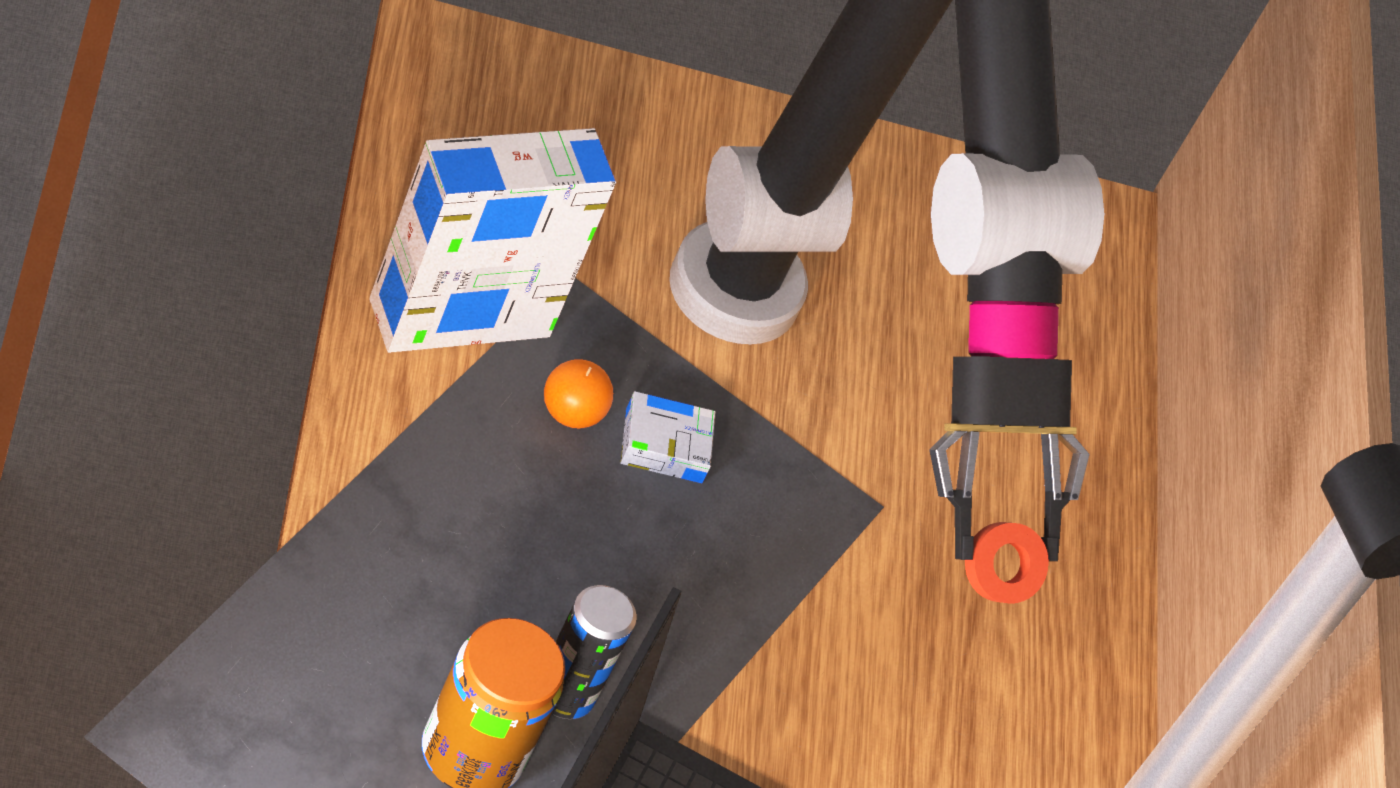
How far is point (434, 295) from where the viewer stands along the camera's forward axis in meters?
3.211

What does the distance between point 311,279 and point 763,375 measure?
1.245 metres

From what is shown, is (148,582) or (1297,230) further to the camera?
(148,582)

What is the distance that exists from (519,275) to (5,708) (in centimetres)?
108.6

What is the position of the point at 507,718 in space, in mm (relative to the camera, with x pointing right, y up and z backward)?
(-154, -259, -2916)

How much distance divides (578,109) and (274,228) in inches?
43.26

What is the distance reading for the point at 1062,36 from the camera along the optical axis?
16.891 ft

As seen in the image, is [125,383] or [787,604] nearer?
[787,604]

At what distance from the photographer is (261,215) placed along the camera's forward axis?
4.531 metres

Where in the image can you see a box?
(668, 437)

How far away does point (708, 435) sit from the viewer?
327.8 centimetres

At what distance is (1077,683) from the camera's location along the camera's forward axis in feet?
10.728

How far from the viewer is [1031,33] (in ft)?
9.407

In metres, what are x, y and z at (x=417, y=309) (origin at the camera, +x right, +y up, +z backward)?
(-0.249, 0.074, -3.221)

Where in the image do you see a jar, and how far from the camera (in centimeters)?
(494, 705), 291.0 centimeters

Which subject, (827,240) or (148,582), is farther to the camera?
(148,582)

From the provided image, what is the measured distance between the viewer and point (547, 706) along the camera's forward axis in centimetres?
293.1

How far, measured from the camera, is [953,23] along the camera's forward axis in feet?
16.730

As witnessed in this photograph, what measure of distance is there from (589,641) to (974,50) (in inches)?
22.66
